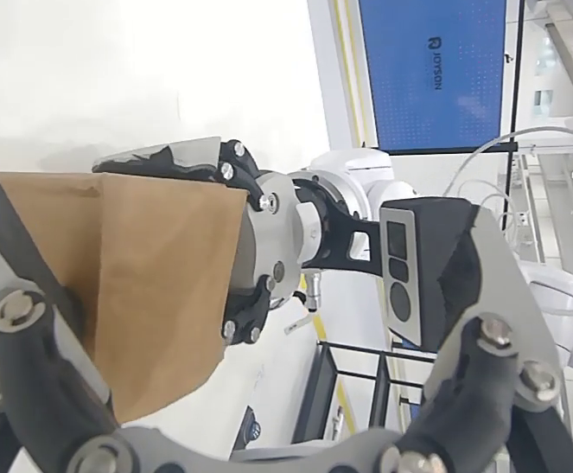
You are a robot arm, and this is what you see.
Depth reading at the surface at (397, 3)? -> Along the camera's viewing axis, the surface at (397, 3) is 2.628 m out.
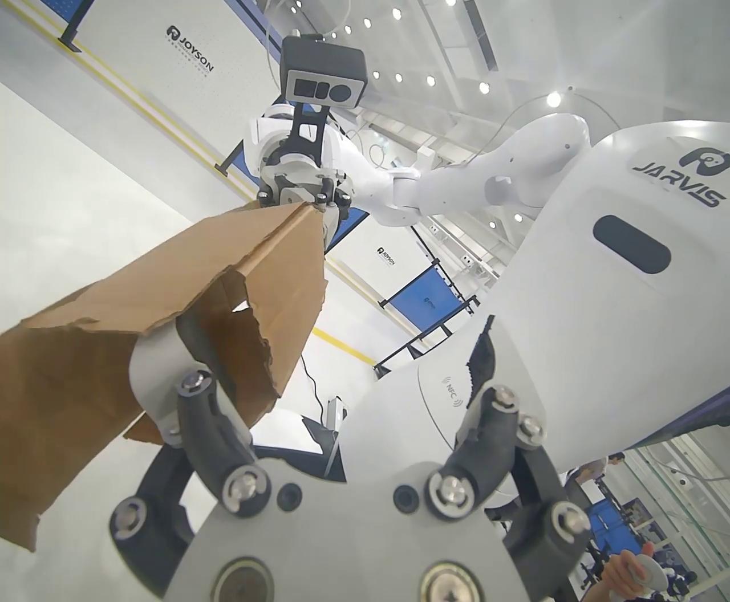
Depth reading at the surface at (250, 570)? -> Along the camera's viewing axis, the surface at (250, 570) is 0.047 m out.
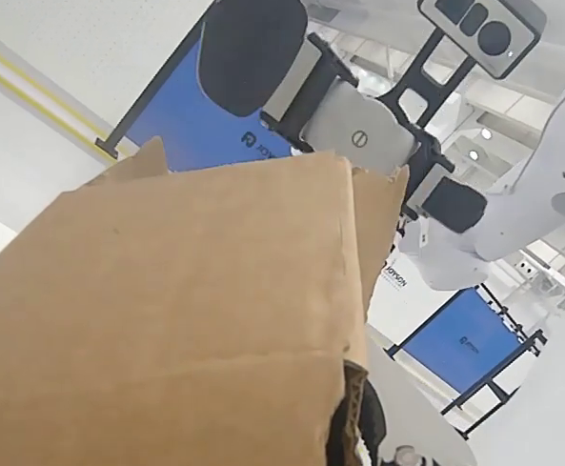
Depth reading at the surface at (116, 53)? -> Along the camera's viewing axis, the surface at (116, 53) is 2.819 m out.
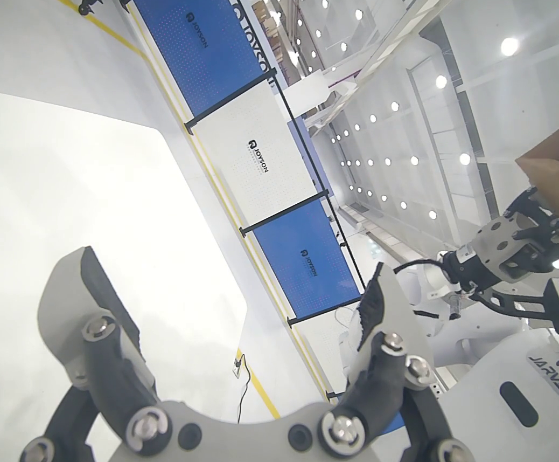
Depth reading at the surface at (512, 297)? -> Along the camera's viewing axis, the surface at (512, 297) is 0.318 m out.
